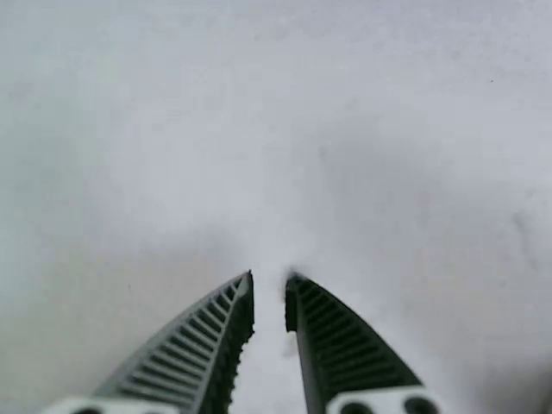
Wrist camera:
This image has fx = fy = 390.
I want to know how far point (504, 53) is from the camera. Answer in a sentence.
The range from the camera to point (504, 53) is 203 millimeters.
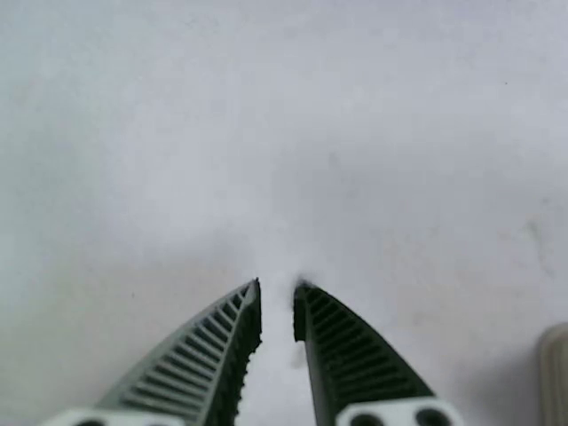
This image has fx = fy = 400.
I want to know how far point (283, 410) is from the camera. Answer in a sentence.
The range from the camera to point (283, 410) is 152 millimeters.
